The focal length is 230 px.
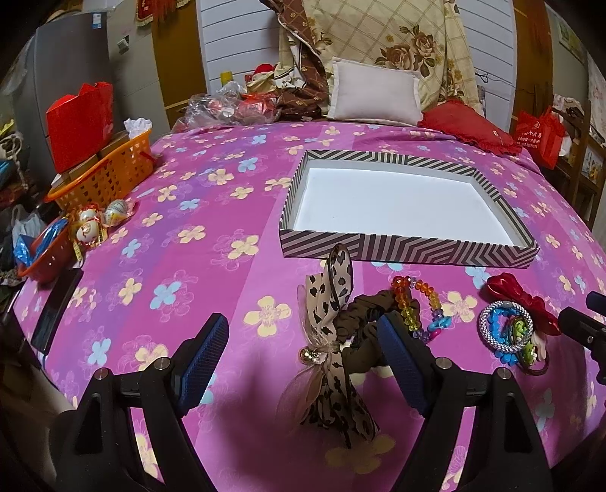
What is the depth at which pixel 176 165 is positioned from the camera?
0.504 meters

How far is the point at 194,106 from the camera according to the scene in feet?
2.281

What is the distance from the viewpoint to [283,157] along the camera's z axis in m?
0.431

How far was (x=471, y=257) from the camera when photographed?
20.6 cm

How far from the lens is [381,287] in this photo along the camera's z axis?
8.29 inches

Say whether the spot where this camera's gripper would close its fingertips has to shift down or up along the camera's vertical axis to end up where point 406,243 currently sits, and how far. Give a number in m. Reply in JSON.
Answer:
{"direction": "up", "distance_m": 0.045}

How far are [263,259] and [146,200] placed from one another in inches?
12.21

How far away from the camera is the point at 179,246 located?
27.5cm

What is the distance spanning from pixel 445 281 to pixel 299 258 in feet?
0.516

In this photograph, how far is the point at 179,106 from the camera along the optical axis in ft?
3.466

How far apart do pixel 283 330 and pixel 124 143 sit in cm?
56.0

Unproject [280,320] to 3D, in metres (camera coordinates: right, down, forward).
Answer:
(-0.020, 0.057, 0.194)

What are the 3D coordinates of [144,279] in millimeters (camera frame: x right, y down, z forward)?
(-195, 31, 236)

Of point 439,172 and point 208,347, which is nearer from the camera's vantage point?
point 208,347

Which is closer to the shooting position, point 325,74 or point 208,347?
point 208,347

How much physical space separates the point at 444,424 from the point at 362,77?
3.692 ft

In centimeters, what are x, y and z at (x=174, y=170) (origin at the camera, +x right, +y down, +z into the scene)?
(-31.6, -20.7, 48.4)

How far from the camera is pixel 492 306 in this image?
165 mm

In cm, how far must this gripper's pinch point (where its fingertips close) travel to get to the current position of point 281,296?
8.5

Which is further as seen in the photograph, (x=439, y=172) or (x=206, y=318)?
(x=439, y=172)

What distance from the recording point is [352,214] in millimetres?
292

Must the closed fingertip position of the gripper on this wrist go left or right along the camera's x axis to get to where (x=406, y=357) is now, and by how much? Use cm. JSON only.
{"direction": "right", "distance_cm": 3.9}

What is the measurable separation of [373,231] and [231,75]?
4.002ft

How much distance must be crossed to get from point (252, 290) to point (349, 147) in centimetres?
39.4

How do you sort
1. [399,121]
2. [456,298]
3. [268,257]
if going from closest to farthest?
[456,298] → [268,257] → [399,121]

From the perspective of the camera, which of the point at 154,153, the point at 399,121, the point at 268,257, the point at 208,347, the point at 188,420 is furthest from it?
the point at 399,121

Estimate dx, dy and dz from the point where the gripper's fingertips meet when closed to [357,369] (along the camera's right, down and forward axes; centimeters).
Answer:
(3.9, 4.9, 2.1)
